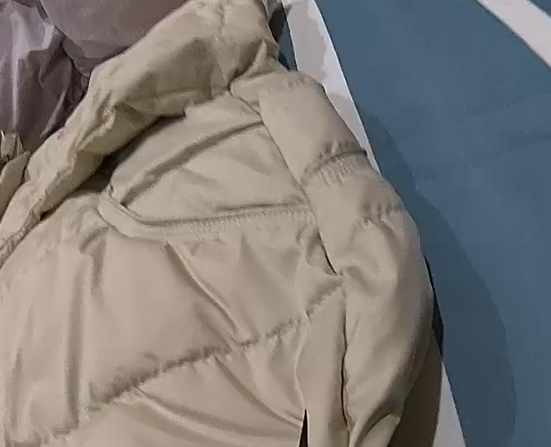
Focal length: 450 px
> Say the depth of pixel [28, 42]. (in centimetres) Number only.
46.1
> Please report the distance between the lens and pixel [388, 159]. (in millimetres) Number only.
207
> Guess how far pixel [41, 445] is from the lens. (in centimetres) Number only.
17.0
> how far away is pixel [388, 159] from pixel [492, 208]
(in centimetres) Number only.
5.9
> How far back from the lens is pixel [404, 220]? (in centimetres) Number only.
14.2
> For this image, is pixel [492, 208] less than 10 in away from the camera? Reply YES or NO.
YES
